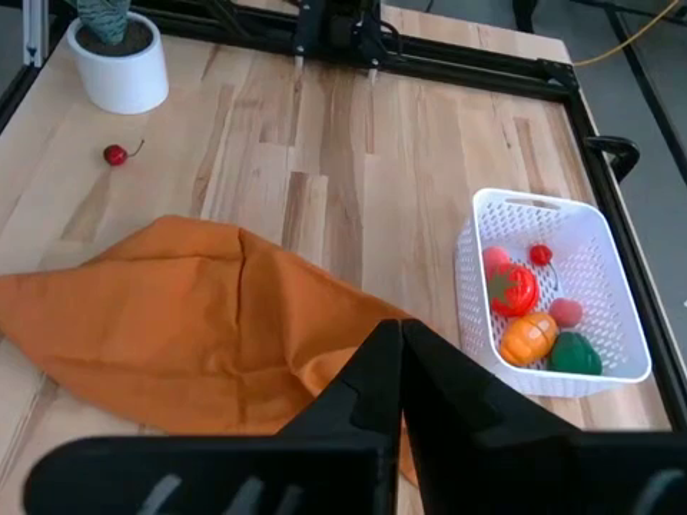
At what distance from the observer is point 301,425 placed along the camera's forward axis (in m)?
0.061

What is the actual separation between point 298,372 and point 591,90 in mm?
2497

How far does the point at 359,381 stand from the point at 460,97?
678mm

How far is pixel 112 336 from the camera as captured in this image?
1.276ft

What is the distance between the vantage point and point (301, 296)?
1.399 feet

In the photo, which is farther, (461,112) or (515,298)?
(461,112)

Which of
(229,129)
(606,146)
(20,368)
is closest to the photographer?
(20,368)

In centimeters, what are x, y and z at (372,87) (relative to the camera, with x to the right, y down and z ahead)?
(4.2, -24.0, 65.8)

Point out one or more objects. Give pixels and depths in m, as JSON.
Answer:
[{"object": "white pot", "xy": [120, 72], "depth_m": 0.512}]

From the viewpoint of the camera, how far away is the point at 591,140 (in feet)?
2.106

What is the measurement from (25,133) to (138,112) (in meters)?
0.118

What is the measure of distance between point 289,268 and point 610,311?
1.016ft

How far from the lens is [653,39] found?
2.711 meters

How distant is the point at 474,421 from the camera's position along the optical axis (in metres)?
0.061

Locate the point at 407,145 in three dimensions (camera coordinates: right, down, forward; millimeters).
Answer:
(84, -146, 606)

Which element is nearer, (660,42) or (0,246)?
(0,246)

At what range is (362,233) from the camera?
0.518m

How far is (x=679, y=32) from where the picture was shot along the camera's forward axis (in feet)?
9.236
